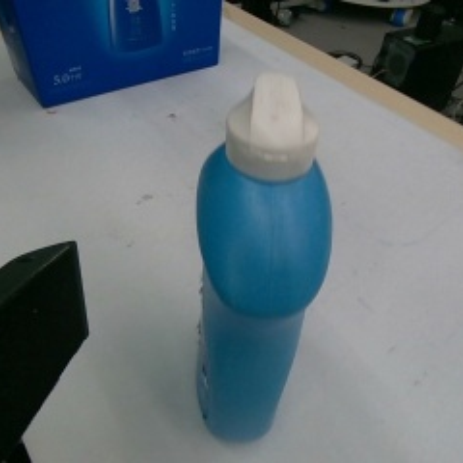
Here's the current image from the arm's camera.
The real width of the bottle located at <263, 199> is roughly 4.4 centimeters.
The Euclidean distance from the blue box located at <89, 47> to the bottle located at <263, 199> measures 42.3 centimeters.
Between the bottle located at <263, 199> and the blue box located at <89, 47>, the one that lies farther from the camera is the blue box.
